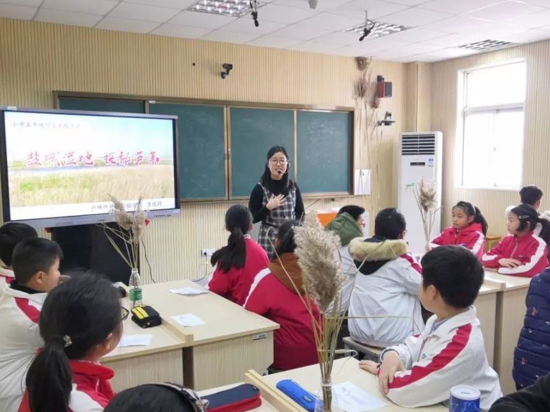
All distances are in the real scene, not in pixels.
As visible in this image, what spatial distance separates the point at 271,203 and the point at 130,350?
2.20 metres

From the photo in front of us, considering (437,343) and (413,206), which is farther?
(413,206)

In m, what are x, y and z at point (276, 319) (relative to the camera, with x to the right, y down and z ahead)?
(0.01, 0.60, 2.63)

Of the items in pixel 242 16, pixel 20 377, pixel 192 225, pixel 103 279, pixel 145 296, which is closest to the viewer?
pixel 103 279

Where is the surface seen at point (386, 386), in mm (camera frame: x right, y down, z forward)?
(378, 608, 1674)

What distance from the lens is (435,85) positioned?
7.75 m

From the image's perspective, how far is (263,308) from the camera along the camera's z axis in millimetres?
2633

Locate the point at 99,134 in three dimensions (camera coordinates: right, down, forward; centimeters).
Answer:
(-172, -70, 500)

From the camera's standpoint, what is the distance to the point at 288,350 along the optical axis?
2597 millimetres

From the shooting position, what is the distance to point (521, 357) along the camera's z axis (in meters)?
2.56

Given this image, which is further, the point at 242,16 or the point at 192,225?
the point at 192,225

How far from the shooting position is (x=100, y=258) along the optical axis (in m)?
4.96

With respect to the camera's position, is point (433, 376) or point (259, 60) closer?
point (433, 376)

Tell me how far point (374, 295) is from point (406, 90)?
579 cm

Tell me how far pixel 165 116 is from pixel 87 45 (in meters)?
1.18

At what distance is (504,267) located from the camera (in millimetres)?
3890

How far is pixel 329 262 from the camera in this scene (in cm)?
116

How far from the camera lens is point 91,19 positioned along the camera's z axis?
5243 millimetres

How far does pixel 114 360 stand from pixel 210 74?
4662mm

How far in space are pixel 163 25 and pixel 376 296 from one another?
13.5 feet

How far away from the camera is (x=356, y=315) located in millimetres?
2796

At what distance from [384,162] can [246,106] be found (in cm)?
248

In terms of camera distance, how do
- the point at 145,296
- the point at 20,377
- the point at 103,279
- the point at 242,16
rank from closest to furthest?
the point at 103,279 → the point at 20,377 → the point at 145,296 → the point at 242,16
